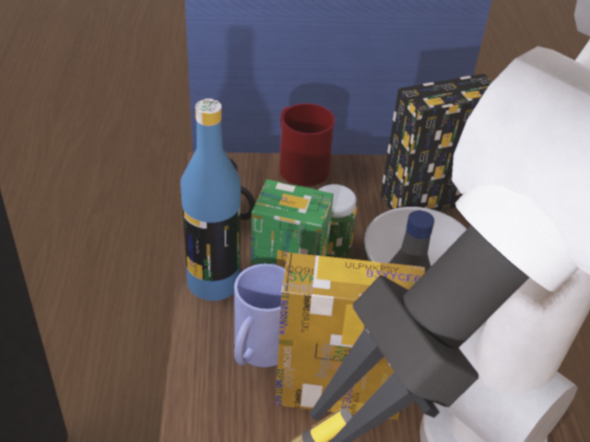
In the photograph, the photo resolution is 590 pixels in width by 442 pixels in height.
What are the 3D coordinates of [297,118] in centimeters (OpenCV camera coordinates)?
(0.4, -16.8, 127.2)

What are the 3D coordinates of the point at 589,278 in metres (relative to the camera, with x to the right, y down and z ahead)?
(0.266, 0.052, 0.712)

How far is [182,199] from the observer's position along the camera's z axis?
0.982 m

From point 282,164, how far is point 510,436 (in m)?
0.609

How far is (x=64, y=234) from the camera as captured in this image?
245.7cm

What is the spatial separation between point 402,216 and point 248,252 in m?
0.240

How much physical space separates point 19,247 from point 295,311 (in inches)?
70.45

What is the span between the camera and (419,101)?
1100 mm

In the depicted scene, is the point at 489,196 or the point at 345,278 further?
the point at 345,278

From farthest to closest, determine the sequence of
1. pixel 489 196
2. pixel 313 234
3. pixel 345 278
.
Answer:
pixel 313 234, pixel 345 278, pixel 489 196

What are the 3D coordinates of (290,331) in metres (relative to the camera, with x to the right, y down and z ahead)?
(-0.005, 0.122, 0.861)

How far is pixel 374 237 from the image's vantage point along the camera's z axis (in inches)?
45.53

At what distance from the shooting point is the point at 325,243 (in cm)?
104.6

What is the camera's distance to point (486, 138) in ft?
1.558

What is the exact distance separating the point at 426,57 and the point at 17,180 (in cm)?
169.8

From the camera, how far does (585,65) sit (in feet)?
1.637

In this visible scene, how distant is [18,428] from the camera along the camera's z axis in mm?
1510

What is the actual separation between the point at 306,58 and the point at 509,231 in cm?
101.2

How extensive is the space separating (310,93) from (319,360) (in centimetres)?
71.4

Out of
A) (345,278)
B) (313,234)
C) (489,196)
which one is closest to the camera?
(489,196)

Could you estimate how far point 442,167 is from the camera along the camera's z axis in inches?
46.24
